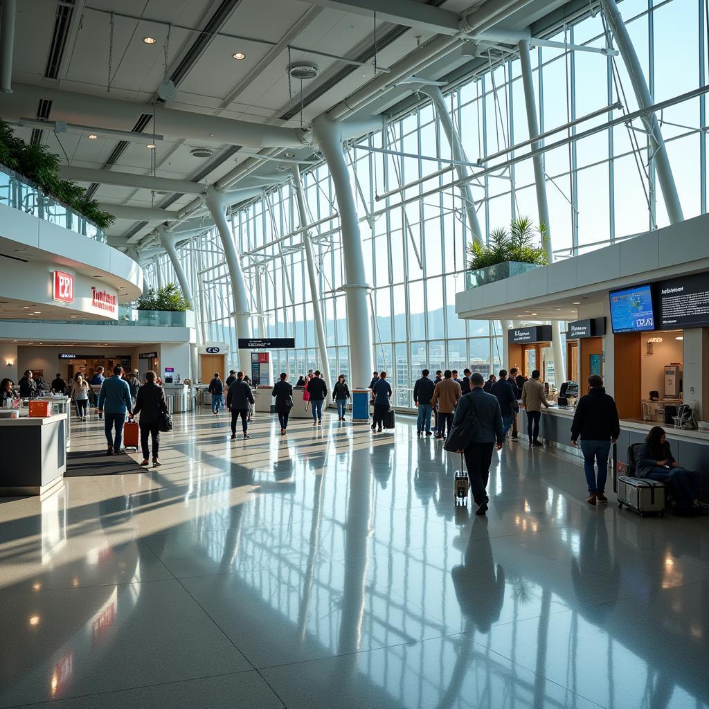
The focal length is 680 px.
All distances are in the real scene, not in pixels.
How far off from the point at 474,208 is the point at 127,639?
61.6ft

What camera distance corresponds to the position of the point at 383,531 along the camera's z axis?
275 inches

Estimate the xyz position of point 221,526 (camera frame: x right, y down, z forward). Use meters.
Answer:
(-1.41, 1.83, 7.27)

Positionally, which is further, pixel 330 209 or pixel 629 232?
pixel 330 209

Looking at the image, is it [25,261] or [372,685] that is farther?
[25,261]

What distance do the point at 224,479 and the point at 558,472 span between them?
5.25 meters

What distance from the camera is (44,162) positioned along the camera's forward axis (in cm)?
1512

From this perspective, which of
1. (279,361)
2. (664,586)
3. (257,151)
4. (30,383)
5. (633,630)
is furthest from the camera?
(279,361)

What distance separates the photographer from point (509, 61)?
19594mm

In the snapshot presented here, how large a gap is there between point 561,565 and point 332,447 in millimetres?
8933

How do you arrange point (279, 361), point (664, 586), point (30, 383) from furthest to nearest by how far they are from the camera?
point (279, 361) > point (30, 383) > point (664, 586)

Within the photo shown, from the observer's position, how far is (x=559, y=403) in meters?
15.0

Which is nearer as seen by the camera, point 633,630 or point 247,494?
point 633,630

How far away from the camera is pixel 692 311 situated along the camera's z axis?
9703 mm

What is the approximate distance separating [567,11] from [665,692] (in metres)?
17.7

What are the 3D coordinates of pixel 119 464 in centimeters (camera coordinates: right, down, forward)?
(-419, 196, 1215)

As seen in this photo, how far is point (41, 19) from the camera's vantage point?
1469cm

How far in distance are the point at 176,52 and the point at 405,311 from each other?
12147 mm

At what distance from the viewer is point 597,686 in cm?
356

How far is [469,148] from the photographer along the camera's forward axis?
21656mm

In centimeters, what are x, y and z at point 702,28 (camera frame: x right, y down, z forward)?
(735, -690, 1440)

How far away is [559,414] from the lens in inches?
537

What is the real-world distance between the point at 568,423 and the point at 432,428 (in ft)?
17.6
